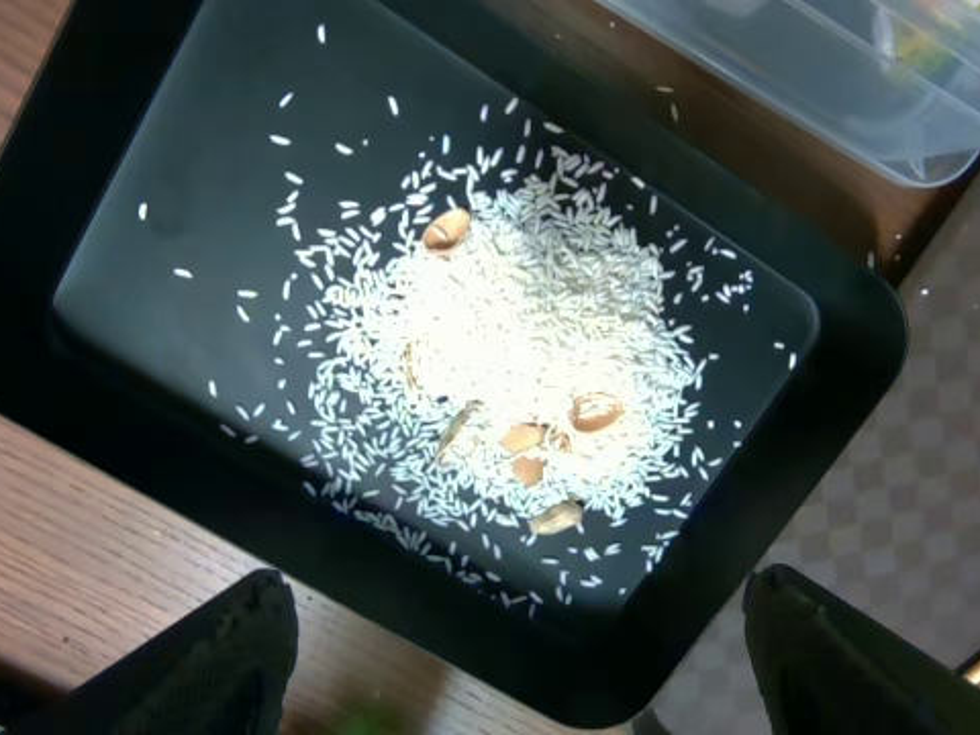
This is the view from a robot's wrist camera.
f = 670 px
The side-to-side move that centers the gripper on the black tray at (90, 368) is 15.8 centimeters to the left.
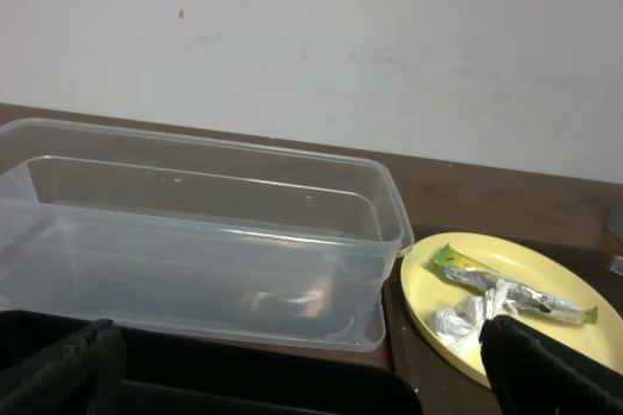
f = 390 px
The side-to-side move that centers the gripper on the yellow plate at (603, 339) is 24.8 centimeters to the right.
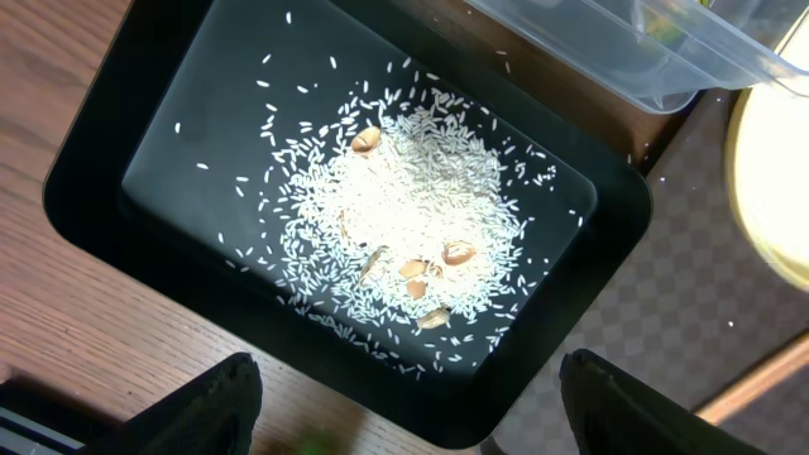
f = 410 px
The side-to-side move that centers the gripper on the black tray at (135, 223) is 16.2 centimeters to the left.
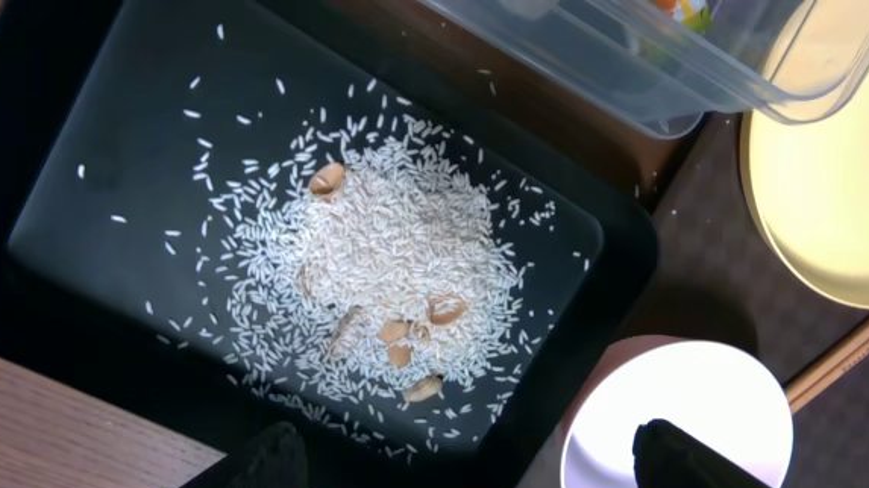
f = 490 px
The side-to-side move that centers the gripper on the yellow plate at (845, 175) is 21.0 centimeters to the right.
